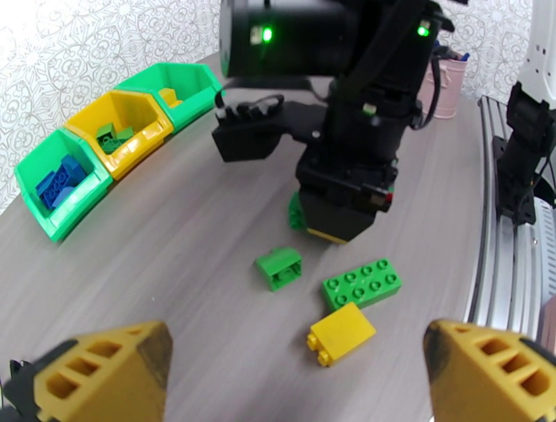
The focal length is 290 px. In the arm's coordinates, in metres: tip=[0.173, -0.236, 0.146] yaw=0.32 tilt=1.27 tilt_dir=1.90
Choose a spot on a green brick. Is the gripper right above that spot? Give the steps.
Green brick: at (373, 282)
Going straight down, the gripper lands at: (298, 391)
Gap right in the picture ≈ 0.065 m
Gap up in the picture ≈ 0.084 m
Picture right, in the arm's axes = (cos(yaw), sin(yaw)) = (cos(0.32), sin(0.32)) = (0.949, 0.315)
Picture up, in the arm's axes = (-sin(yaw), cos(yaw)) = (-0.315, 0.949)
Move = gap right · picture right + gap up · picture up = 0.065 · (0.949, 0.315) + 0.084 · (-0.315, 0.949) = (0.035, 0.100) m
Target = tip + move = (0.173, -0.236) + (0.035, 0.100) = (0.208, -0.136) m
Distance to move = √(0.035² + 0.100²) = 0.106 m
Lined up (within 0.02 m)? 0.106 ≥ 0.02, so no
